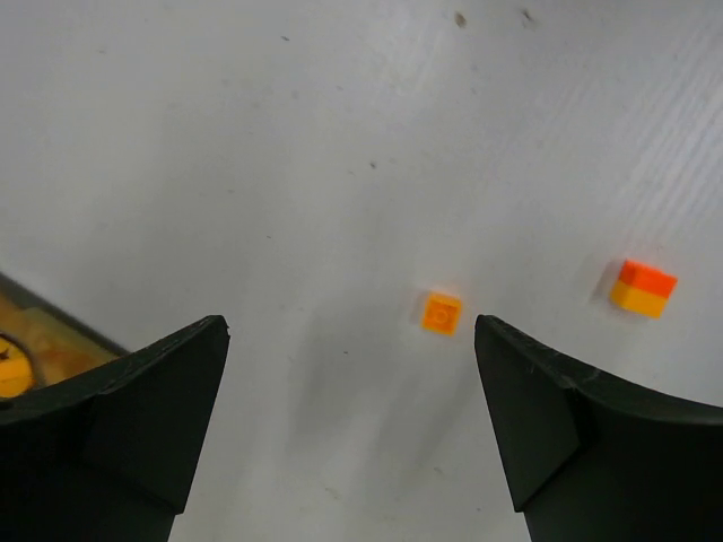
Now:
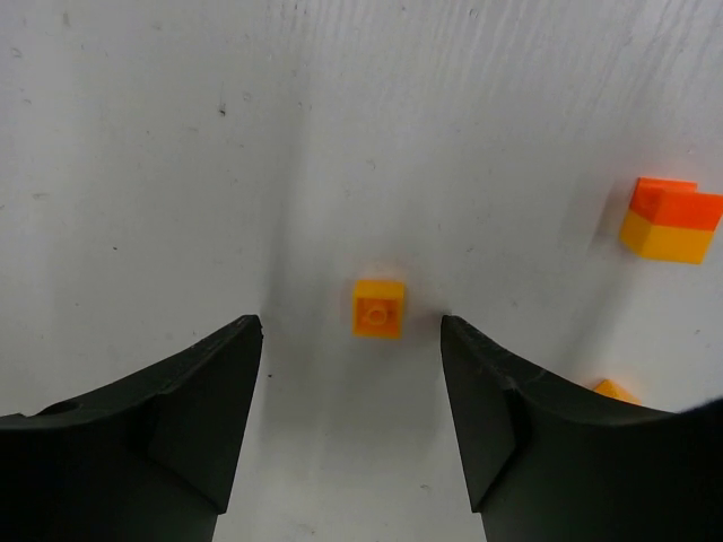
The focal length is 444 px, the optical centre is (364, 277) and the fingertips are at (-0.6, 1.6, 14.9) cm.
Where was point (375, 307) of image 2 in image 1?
[441, 310]
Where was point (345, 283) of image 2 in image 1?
[422, 292]
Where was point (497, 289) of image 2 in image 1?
[524, 316]
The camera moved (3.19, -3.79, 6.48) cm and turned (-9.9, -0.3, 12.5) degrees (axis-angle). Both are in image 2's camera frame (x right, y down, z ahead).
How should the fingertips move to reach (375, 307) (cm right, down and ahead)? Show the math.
Same point in image 1: (441, 310)
Lens distortion: small
Corrected for the turn = (441, 310) rotated by (9.9, 0.3, -12.5) degrees = (441, 216)
Parallax in y = 216 - 307 = -91 px
Pixels from centre = 216 - 277 = -61 px
Depth = (focal length * move down - pixels from centre * move ahead) / parallax = (444 * (-3.79) - (-61) * 6.48) / (-91) = (-1682.76 - (-395.28)) / (-91) = -1287.48 / (-91) = 14.1 cm
Right of the camera = (x - centre x) * depth / focal length = (375 - 364) * 14.1 / 444 = 0.3 cm
Down from the camera = (y - centre y) * depth / focal length = (307 - 277) * 14.1 / 444 = 1.0 cm
From the fingertips = (right, down, depth) - fingertips = (0.3, 1.0, 14.1) - (-0.6, 1.6, 14.9) = (0.9, -0.6, -0.8) cm
Is that point where the fingertips would close? maybe
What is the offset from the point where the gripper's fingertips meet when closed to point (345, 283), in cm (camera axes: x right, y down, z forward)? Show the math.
Same point in image 1: (422, 292)
Lens distortion: small
Corrected for the turn = (422, 292) rotated by (9.9, 0.3, -12.5) degrees = (419, 202)
Parallax in y = 202 - 283 = -81 px
Pixels from centre = 202 - 277 = -75 px
Depth = (focal length * move down - pixels from centre * move ahead) / parallax = (444 * (-3.79) - (-75) * 6.48) / (-81) = (-1682.76 - (-486)) / (-81) = -1196.76 / (-81) = 14.8 cm
Right of the camera = (x - centre x) * depth / focal length = (345 - 364) * 14.8 / 444 = -0.6 cm
Down from the camera = (y - centre y) * depth / focal length = (283 - 277) * 14.8 / 444 = 0.2 cm
From the fingertips = (right, down, depth) - fingertips = (-0.6, 0.2, 14.8) - (-0.6, 1.6, 14.9) = (0.0, -1.4, -0.1) cm
Is that point where the fingertips would close? maybe
